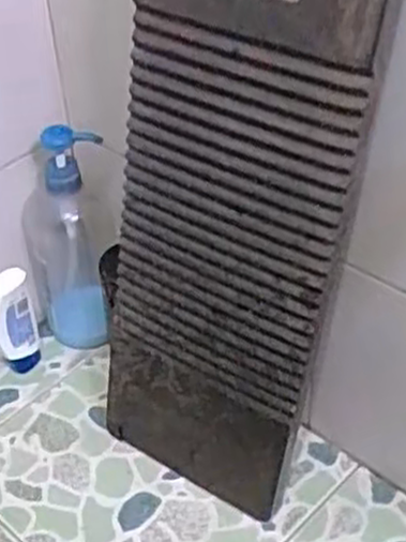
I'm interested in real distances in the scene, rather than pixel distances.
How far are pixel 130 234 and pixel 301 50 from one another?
0.232 m

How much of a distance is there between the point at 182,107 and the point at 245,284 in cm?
14.4

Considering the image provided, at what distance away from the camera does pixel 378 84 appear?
557mm

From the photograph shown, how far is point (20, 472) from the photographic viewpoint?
821mm

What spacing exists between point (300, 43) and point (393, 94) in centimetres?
6.9

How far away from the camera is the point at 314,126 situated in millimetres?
587

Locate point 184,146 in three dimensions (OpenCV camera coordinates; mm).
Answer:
(-14, -94, 655)

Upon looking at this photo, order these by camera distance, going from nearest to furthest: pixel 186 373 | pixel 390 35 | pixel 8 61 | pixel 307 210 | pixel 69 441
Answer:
pixel 390 35 < pixel 307 210 < pixel 186 373 < pixel 69 441 < pixel 8 61

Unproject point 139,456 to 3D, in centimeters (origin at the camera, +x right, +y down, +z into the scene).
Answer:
(-6.3, 18.5, 83.3)

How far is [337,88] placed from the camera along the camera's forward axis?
56.6cm

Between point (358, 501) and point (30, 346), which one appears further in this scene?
point (30, 346)

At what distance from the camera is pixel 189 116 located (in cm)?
64.0

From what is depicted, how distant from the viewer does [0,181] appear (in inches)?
32.56

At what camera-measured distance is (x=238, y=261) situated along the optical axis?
0.672 meters

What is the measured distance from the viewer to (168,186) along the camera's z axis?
68.4 cm

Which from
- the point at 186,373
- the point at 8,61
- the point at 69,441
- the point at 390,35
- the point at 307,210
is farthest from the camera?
the point at 8,61

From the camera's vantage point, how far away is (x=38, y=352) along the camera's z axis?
913mm

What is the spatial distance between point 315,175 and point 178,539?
0.366m

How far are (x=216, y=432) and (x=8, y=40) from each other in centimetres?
50.5

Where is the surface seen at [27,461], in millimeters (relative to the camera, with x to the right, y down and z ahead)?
(-176, 190, 831)

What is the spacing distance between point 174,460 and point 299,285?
25.6 cm

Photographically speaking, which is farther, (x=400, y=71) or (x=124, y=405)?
(x=124, y=405)
